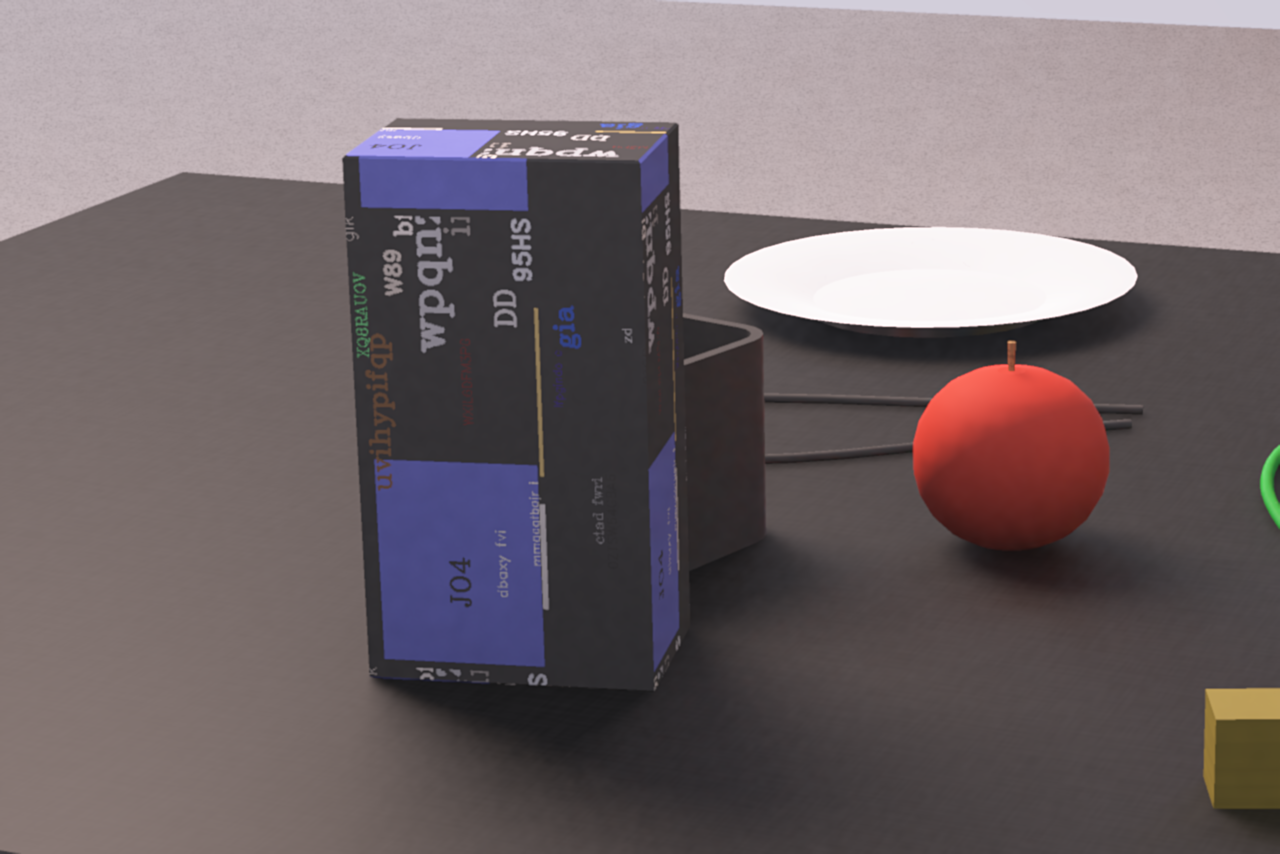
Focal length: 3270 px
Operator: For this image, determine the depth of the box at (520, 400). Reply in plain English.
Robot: The box at (520, 400) sits about 100.4 centimetres away.
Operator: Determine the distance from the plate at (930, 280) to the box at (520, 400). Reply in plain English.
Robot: That's roughly 53.1 centimetres.
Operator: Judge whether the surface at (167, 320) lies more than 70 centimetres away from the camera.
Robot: yes
